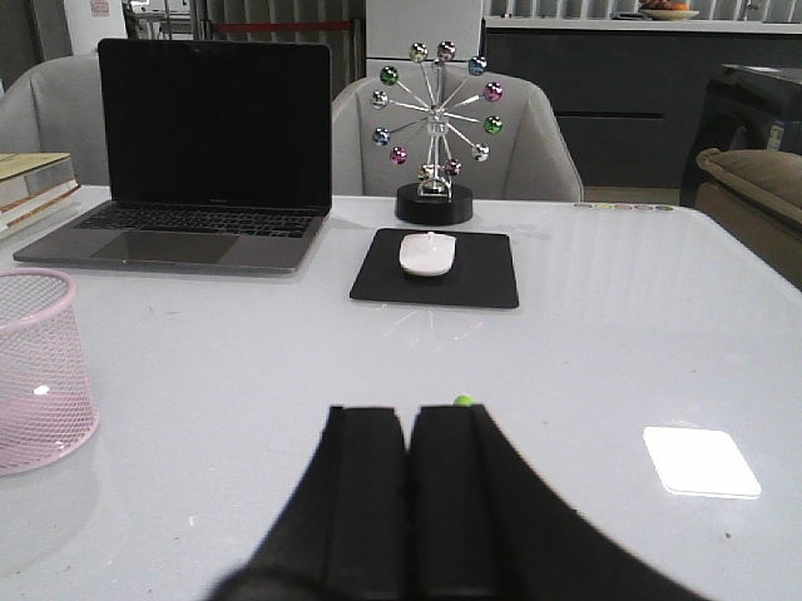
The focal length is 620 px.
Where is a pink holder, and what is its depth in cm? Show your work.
Pixel: (38, 368)
Edge pixels: (49, 272), (49, 463)
Size in pixels = 463 − 272 = 191 px
True size ≈ 12.0 cm
Distance = focal length × true size / size in pixels = 620 × 12.0 / 191 = 39.0 cm
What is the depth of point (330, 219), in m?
0.809
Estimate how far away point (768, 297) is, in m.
0.610
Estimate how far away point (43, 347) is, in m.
0.356
